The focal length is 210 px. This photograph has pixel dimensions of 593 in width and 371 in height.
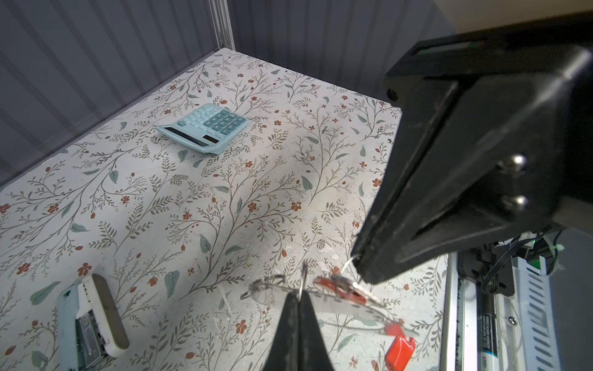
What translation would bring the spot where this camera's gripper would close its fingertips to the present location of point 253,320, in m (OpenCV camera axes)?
(-0.055, 0.112, 0.175)

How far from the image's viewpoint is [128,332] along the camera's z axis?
257mm

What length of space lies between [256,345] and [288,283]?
0.08 metres

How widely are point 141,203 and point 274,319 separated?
11.08 inches

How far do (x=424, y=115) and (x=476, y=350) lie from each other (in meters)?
0.33

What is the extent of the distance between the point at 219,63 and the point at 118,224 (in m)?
0.48

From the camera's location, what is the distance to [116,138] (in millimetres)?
431

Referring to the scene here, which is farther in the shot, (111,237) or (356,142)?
(356,142)

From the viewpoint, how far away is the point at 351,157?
432 millimetres

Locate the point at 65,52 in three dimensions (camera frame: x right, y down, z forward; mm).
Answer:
(-435, -234, 390)

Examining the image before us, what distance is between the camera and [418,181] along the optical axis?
75 millimetres

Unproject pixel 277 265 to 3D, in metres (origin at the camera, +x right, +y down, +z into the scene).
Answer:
(-0.029, 0.110, 0.309)

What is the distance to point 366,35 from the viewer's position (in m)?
0.51

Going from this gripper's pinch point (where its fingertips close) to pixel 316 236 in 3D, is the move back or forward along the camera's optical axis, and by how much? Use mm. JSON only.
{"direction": "forward", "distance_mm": 242}

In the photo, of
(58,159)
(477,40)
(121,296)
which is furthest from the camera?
(58,159)

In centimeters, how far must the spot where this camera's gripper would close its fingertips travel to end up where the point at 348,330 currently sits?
22.4

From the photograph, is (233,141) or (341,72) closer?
(233,141)

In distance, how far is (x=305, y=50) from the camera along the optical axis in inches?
23.91

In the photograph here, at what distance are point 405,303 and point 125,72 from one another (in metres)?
0.71

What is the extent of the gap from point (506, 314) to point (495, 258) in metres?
0.07

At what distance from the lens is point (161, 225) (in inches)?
13.16

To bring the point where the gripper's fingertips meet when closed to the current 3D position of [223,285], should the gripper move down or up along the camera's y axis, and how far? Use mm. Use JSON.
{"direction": "down", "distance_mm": 79}

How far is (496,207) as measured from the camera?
0.09 m

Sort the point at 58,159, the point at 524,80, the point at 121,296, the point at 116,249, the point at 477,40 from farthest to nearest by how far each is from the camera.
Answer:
the point at 58,159 → the point at 116,249 → the point at 121,296 → the point at 477,40 → the point at 524,80

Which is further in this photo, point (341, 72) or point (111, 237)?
point (341, 72)

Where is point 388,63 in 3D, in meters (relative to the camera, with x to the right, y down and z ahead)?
(0.234, -0.290, 0.530)

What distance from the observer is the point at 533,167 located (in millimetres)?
69
